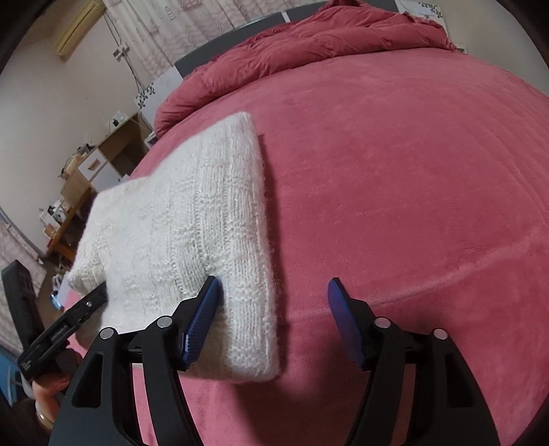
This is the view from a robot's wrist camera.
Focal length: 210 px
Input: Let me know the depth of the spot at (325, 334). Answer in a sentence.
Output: From the viewpoint of this photo, the spot at (325, 334) is 11.4 centimeters away.
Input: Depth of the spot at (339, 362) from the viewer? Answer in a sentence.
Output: The camera is separated from the spot at (339, 362) by 10.0 centimeters.
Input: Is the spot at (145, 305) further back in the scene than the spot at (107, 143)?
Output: nope
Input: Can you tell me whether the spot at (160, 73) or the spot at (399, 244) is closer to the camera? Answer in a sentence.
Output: In the comparison between the spot at (160, 73) and the spot at (399, 244), the closer to the camera is the spot at (399, 244).
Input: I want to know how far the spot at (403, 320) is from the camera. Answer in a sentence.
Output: The depth at the spot at (403, 320) is 9.8 centimeters.
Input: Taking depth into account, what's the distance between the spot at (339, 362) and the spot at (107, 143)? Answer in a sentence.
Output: As the crow flies, the spot at (339, 362) to the spot at (107, 143) is 208.7 centimeters.
